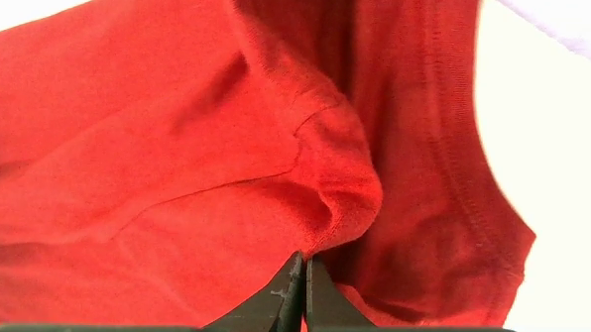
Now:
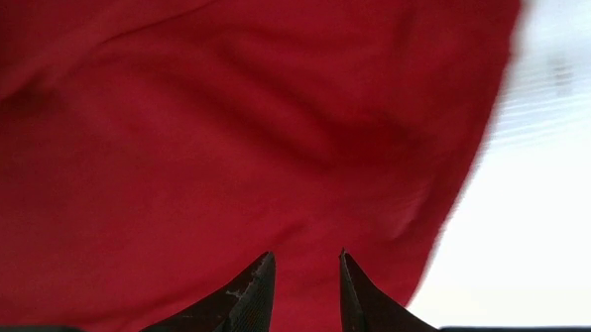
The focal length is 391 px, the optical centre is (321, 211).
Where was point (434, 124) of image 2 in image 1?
out of view
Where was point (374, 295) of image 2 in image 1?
on the gripper
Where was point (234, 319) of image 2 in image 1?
on the gripper
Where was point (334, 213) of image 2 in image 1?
out of view
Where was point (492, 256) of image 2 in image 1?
out of view
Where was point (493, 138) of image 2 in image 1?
out of view
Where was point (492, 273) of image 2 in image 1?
out of view
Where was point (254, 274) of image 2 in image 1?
on the gripper
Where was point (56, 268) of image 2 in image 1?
out of view
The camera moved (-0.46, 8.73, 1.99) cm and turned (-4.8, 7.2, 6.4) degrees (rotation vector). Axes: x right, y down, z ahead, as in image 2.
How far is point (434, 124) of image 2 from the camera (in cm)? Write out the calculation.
In image 1: out of view, so can't triangulate
Depth ≈ 20.5 cm
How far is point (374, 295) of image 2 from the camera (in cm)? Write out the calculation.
In image 1: it moves with the camera, so can't triangulate
Depth ≈ 10.1 cm
